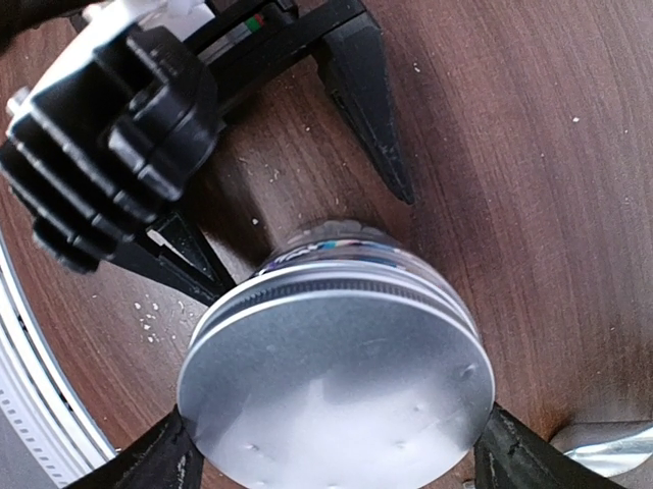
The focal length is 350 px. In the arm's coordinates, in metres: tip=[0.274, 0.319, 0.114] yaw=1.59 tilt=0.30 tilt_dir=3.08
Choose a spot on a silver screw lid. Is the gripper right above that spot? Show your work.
Silver screw lid: at (336, 386)
Going straight down, the gripper lands at: (337, 427)
Gap right in the image ~ -0.001 m
Gap up in the image ~ 0.023 m
Image right, in the arm's axes = (cos(yaw), sin(yaw)) = (cos(1.59), sin(1.59)) = (-0.019, 1.000)
Image up, in the arm's axes = (-sin(yaw), cos(yaw)) = (-1.000, -0.019)
Move = gap right * image right + gap up * image up = -0.001 * (-0.019, 1.000) + 0.023 * (-1.000, -0.019) = (-0.023, -0.001) m
New position = tip + move = (0.274, 0.319) + (-0.023, -0.001) = (0.251, 0.318) m
Length of the move = sqrt((-0.023)**2 + (-0.001)**2) = 0.023 m
Lined up (within 0.02 m)? 0.023 >= 0.02, so no
